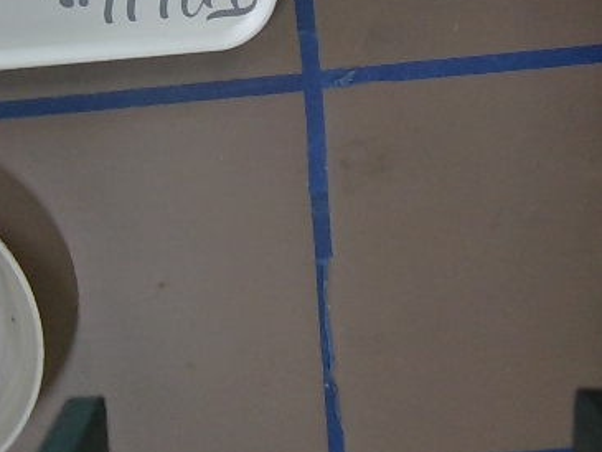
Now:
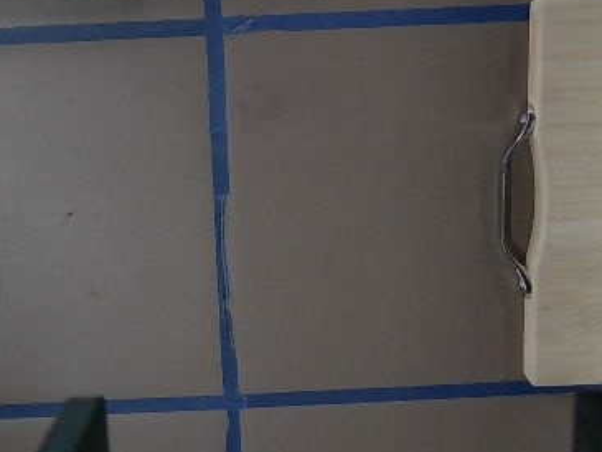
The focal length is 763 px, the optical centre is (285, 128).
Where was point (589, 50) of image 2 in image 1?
out of view
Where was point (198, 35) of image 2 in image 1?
[296, 91]
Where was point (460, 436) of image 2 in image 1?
out of view
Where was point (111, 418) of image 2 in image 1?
out of view
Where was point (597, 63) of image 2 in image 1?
out of view
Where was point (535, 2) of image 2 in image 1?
out of view
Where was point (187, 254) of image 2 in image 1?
[289, 323]
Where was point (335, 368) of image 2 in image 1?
[451, 436]
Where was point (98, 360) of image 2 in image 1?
[198, 436]
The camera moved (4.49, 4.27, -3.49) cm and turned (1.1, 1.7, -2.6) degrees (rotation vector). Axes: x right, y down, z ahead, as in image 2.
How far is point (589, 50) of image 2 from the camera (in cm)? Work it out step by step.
Match in image 1: out of view, so can't triangulate
Depth by eye ≈ 43.6 cm
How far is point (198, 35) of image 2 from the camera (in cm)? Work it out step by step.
Match in image 1: (296, 91)
Lens distortion: small
Without the rotation = (296, 91) rotated by (-1.1, -1.7, 2.6) degrees = (275, 106)
Parallax in x = 275 - 198 = 77 px
Pixels from centre = 275 - 285 = -10 px
Depth = (focal length * move right - pixels from centre * move ahead) / parallax = (763 * 4.49 - (-10) * (-3.49)) / 77 = (3425.87 - 34.9) / 77 = 3390.97 / 77 = 44.0 cm
